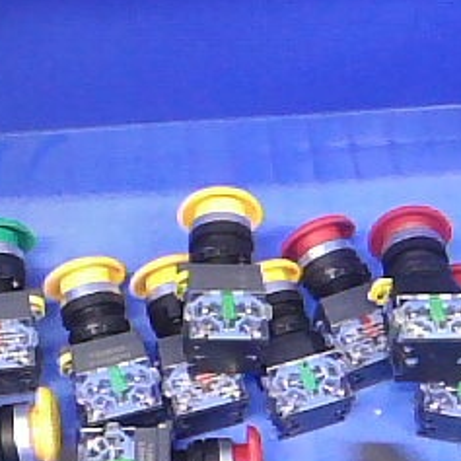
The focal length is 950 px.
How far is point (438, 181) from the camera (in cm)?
50.1
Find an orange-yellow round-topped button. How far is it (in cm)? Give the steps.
Pixel: (216, 199)
Endpoints: (179, 209), (261, 207)
Span in pixels = √((261 − 179)² + (209 − 207)²) = 82 px
Actual span ≈ 3.7 cm
Depth = focal length × actual span ÷ span in pixels = 950 × 3.7 ÷ 82 = 42.9 cm
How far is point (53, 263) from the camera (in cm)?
46.6
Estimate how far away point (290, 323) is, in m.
0.425
